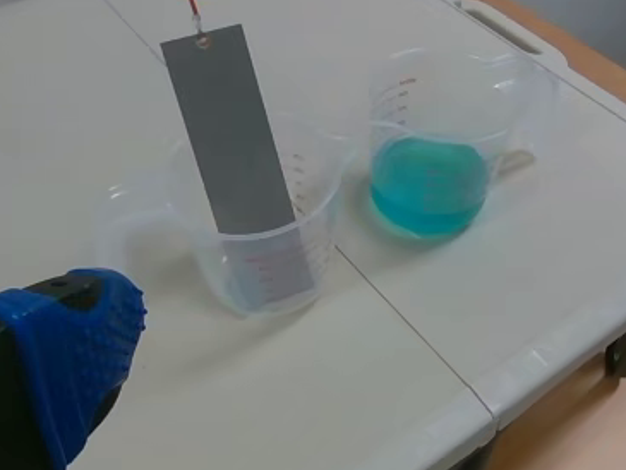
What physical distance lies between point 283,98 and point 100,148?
0.465 ft

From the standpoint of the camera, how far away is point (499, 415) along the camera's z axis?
351mm

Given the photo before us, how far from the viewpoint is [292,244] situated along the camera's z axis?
36.6cm

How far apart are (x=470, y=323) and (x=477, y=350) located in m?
0.019

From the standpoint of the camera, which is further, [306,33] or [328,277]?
[306,33]

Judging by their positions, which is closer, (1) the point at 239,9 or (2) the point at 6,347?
(2) the point at 6,347

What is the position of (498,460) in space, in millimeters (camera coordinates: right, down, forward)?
(159, 193, 558)

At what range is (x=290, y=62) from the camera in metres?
0.562

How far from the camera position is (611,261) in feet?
1.370

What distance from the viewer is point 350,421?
348mm

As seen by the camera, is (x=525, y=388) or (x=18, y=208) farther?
(x=18, y=208)

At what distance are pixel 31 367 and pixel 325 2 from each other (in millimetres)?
585

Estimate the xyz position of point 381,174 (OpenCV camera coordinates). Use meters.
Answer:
(0.043, -0.038, 0.425)

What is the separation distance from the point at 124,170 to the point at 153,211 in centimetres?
4.8

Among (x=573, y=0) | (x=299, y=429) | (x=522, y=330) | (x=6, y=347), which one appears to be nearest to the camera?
(x=6, y=347)

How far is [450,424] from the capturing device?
0.346 meters

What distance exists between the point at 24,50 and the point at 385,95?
0.312 metres

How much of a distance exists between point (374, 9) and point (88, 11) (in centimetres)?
25.1

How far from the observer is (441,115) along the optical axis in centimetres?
46.2

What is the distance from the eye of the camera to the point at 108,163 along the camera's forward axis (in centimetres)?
48.0

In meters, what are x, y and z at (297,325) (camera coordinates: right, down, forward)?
(-0.009, 0.052, 0.389)

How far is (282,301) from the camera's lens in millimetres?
392

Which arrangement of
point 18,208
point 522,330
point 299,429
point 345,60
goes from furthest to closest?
point 345,60
point 18,208
point 522,330
point 299,429
